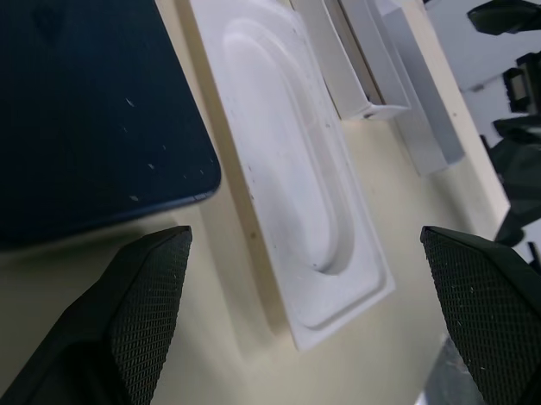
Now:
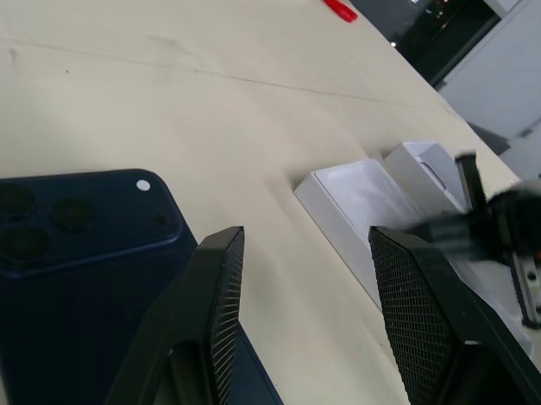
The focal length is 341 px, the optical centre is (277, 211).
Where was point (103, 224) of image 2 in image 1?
out of view
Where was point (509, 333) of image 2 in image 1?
on the gripper
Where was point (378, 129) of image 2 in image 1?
out of view
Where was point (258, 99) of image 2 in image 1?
out of view
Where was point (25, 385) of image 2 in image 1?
on the gripper
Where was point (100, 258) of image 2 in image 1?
out of view
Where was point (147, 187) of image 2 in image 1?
out of view
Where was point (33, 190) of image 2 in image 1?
out of view
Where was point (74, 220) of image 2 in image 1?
out of view
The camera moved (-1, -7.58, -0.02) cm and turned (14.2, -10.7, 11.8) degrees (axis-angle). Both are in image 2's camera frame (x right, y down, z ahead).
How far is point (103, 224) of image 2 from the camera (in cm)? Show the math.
Match in image 1: out of view, so can't triangulate
Depth by eye ≈ 13.5 cm
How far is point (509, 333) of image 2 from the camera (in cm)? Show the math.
Match in image 1: it moves with the camera, so can't triangulate
Depth by eye ≈ 6.1 cm
